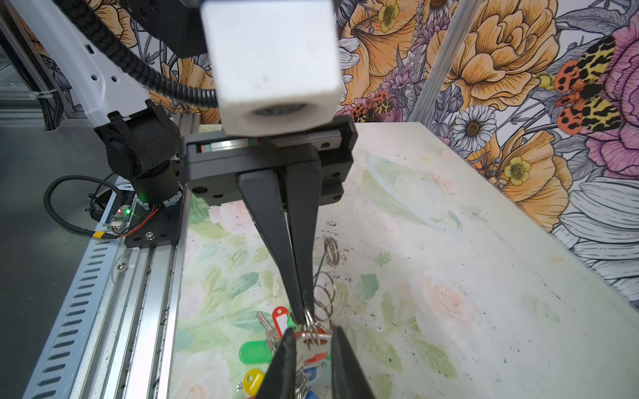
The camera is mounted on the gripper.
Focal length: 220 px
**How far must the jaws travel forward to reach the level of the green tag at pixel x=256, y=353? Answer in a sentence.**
Depth-wise, along the approach, the green tag at pixel x=256, y=353 lies in front of the fingers by 0.106 metres.

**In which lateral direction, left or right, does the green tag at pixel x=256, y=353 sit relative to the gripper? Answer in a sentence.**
Aligning the TCP with the green tag at pixel x=256, y=353 requires a shift to the left.

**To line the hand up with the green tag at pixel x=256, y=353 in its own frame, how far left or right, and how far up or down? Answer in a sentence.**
In the tool frame, pointing the fingers straight at the green tag at pixel x=256, y=353 calls for a shift of 0.065 metres to the left and 0.174 metres down.

